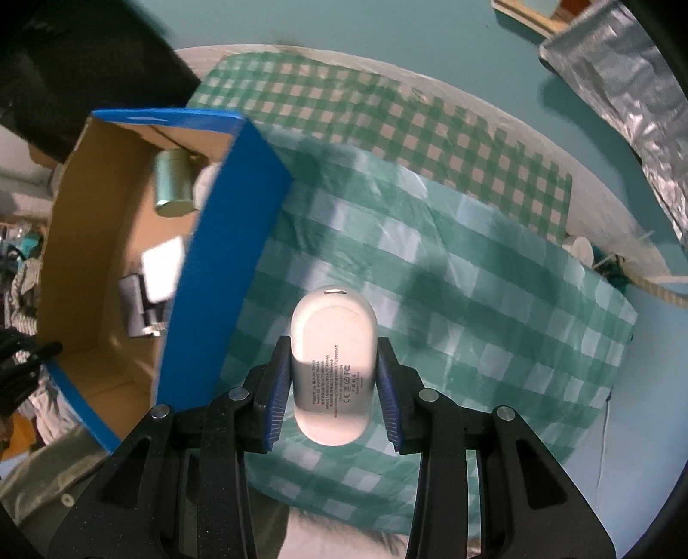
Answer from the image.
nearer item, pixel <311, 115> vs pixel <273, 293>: Pixel <273, 293>.
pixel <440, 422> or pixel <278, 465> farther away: Pixel <278, 465>.
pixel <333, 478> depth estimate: 9 inches.
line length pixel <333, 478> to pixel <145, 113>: 15 inches.
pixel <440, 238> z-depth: 8 inches.
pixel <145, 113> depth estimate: 5 inches.
